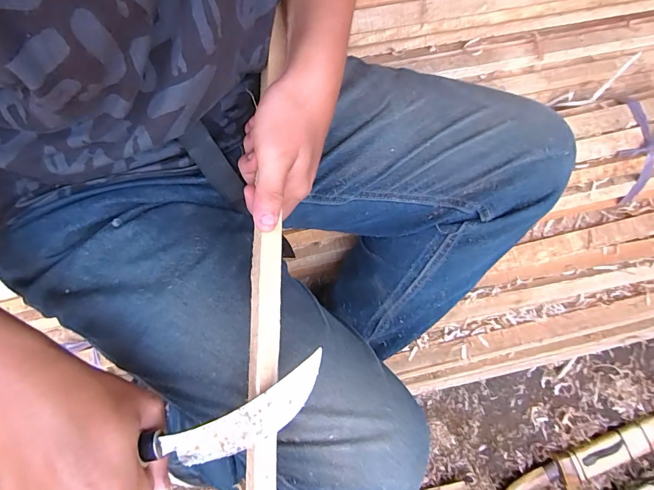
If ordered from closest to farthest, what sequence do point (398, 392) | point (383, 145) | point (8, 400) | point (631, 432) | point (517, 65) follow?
point (8, 400)
point (398, 392)
point (383, 145)
point (517, 65)
point (631, 432)

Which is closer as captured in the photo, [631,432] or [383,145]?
[383,145]

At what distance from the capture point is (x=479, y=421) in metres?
0.842

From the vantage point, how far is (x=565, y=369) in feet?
2.806

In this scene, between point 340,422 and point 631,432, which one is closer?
point 340,422

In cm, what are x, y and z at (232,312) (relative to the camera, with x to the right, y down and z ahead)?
(-7.2, 5.0, 30.0)

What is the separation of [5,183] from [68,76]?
16.1 centimetres

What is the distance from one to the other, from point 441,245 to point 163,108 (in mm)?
291

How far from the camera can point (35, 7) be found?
0.525 ft

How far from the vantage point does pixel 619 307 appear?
0.683 meters

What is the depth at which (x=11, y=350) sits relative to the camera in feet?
0.728

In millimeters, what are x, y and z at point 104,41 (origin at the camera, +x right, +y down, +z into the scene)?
(-114, -104, 191)

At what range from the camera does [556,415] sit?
864 millimetres

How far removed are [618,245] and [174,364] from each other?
2.176 ft

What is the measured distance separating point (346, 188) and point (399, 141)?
69mm

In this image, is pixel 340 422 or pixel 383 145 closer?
pixel 340 422

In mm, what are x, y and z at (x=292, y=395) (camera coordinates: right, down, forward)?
(-22, 89, 243)

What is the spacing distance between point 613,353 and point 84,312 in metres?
0.975

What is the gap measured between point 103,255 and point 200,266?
0.072 metres

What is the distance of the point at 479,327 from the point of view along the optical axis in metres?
0.688

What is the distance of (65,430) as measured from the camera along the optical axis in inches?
8.62

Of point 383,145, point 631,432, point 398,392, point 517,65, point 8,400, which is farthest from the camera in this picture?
point 631,432

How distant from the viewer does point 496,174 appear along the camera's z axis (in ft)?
1.224
